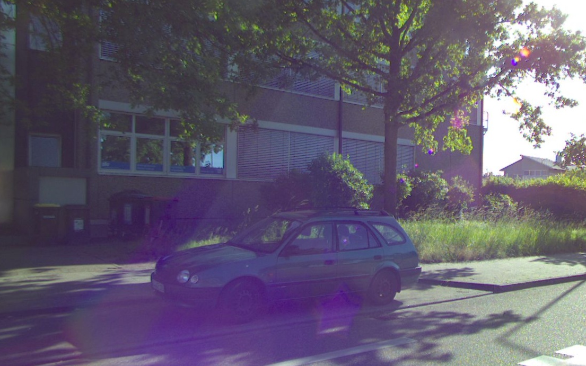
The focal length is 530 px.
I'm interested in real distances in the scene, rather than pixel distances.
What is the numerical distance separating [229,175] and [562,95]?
12.8 m

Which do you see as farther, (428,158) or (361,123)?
(428,158)

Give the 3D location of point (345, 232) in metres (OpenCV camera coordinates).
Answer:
(0.93, 0.84, 9.19)

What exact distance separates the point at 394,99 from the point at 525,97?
533cm

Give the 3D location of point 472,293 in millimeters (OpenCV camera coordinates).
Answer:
(3264, 1922, 9138)

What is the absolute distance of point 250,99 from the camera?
2208cm

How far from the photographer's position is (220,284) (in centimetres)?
675

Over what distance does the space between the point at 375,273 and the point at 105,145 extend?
57.2 feet

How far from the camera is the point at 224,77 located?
23.0ft

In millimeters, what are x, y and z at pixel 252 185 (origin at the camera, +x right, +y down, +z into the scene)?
(-1573, 122, 22094)

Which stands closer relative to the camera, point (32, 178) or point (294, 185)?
point (32, 178)

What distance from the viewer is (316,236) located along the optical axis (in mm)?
9378

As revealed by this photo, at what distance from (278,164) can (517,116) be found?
10068 mm

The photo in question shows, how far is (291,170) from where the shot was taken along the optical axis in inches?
788

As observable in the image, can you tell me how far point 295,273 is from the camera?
724 centimetres

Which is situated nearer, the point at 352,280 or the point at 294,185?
the point at 352,280

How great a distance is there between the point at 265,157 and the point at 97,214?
683 cm

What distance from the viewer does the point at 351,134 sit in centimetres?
2482

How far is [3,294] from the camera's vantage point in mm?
8062

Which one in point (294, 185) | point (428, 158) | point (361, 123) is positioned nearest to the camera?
point (294, 185)

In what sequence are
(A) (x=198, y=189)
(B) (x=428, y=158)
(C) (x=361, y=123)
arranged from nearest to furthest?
(A) (x=198, y=189), (C) (x=361, y=123), (B) (x=428, y=158)

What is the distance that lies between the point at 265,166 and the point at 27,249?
10.9 meters

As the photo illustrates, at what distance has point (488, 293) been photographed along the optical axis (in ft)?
30.0
